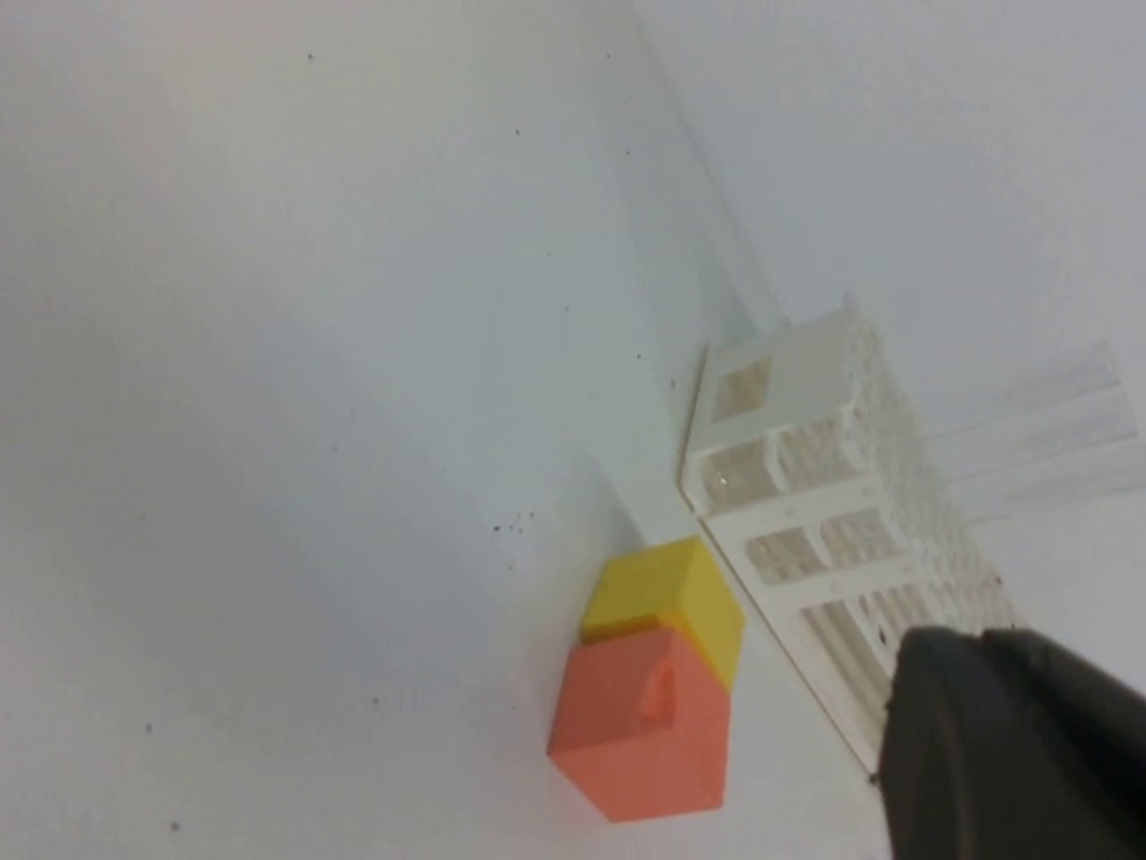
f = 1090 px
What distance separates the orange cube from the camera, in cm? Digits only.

27.3

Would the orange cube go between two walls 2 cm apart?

no

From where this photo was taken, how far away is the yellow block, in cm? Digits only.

31.7

